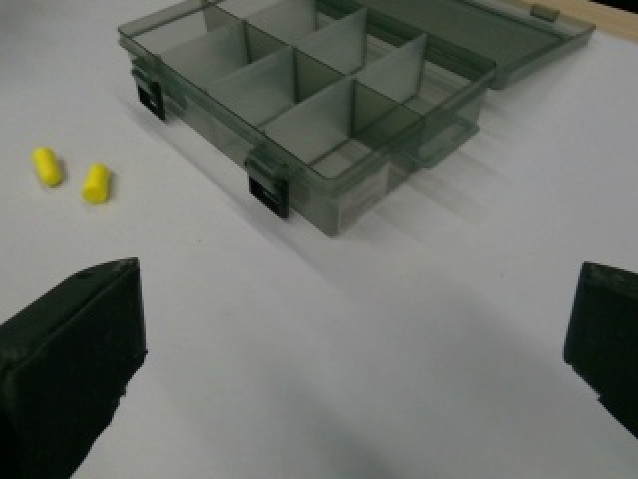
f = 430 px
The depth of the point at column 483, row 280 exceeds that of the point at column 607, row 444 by 2 inches.
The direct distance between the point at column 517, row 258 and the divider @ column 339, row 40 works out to 7 inches.
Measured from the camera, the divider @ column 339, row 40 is 11 inches away.
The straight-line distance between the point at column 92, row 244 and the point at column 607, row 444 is 9 inches.
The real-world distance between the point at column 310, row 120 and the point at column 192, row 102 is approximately 3 inches.
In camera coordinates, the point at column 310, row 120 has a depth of 9 inches.
